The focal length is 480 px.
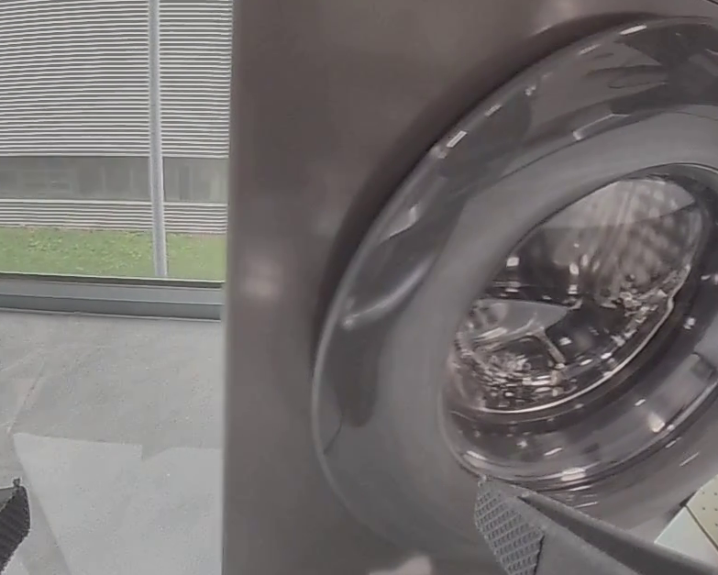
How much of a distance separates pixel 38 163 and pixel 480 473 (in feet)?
3.36

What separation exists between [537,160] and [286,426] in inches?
9.72

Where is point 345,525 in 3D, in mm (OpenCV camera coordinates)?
(-6, 223, 430)

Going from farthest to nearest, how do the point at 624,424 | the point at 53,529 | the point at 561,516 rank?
the point at 53,529
the point at 624,424
the point at 561,516

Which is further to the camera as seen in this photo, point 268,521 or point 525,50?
point 268,521

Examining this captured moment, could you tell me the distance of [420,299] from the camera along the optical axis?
27.4 centimetres

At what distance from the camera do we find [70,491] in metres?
0.62

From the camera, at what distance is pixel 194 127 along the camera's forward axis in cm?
91.8

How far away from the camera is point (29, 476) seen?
24.32 inches

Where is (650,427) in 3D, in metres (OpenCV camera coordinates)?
(0.291, 0.137, 0.444)

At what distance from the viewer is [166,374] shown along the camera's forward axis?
35.44 inches

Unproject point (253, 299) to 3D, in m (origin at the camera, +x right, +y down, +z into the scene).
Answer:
(-0.064, 0.008, 0.290)

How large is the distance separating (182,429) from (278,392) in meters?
0.55

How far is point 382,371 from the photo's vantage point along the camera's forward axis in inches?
11.51

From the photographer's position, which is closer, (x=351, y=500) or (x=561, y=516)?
(x=561, y=516)

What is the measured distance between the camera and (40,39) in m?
0.75

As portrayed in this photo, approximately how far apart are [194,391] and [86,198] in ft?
1.65

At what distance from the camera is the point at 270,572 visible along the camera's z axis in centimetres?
46.5

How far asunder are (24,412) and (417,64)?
873 mm

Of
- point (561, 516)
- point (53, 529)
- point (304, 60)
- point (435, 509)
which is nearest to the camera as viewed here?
point (561, 516)

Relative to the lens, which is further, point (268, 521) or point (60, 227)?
point (60, 227)

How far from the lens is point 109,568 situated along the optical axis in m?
0.54

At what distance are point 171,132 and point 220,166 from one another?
0.13 meters
